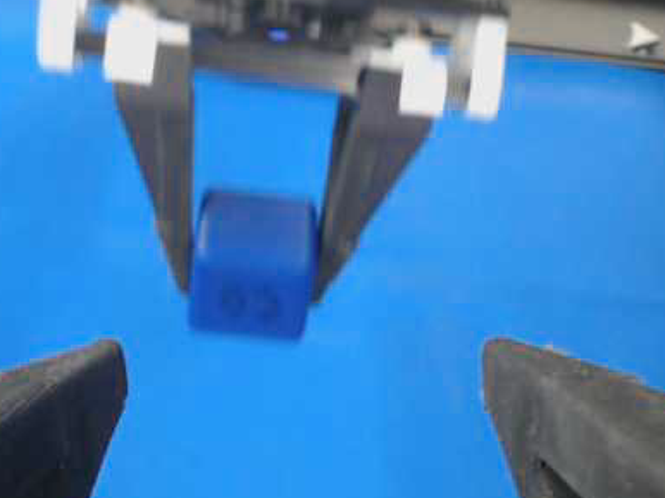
Let me know whether the point at (93, 286) is farther from the camera than 35 inches.
Answer:
no
Estimate the distance between the camera and the point at (307, 433). Measure in inches.
Answer:
19.7
What's the depth to the point at (133, 445), in inches?
Answer:
18.9
In the actual world, the point at (522, 24) is how far from the point at (605, 147), in inches?
Answer:
6.2
Depth of the point at (522, 24) minus depth of the point at (524, 199), in inches?
Answer:
6.7
Check whether the distance from the camera to the point at (605, 147) exceeds 10 inches.
Answer:
yes
What is the distance between the camera and the point at (150, 385), in inches?
Answer:
20.0
